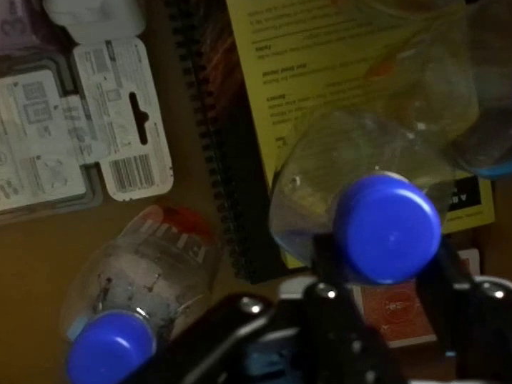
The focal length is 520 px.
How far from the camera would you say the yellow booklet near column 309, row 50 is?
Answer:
~31.8 cm
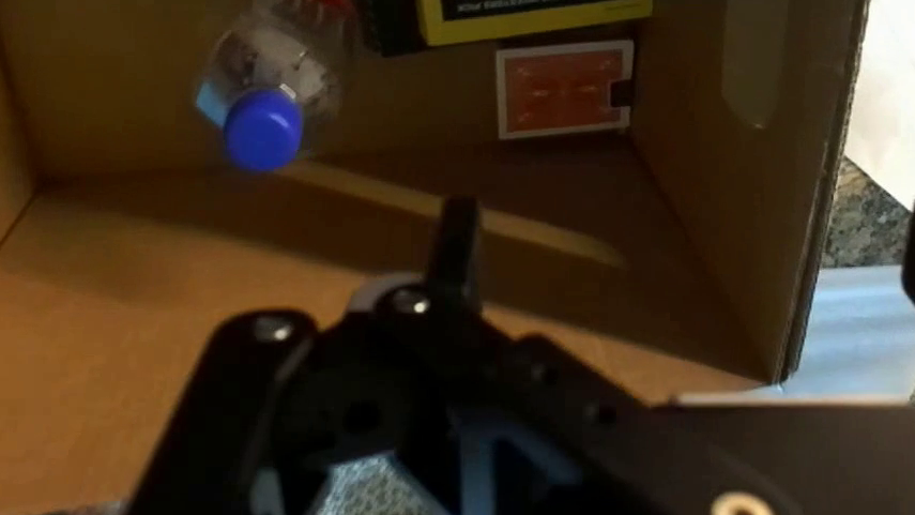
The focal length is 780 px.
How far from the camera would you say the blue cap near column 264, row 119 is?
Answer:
~32.1 cm
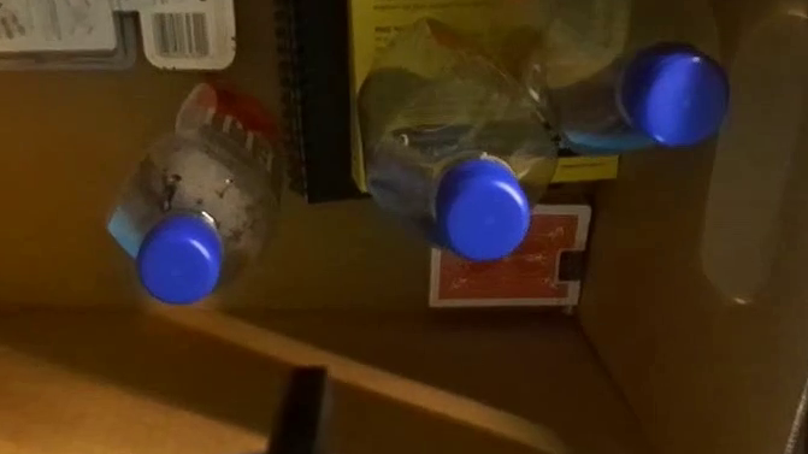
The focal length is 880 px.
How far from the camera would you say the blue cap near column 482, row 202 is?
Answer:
~28.6 cm
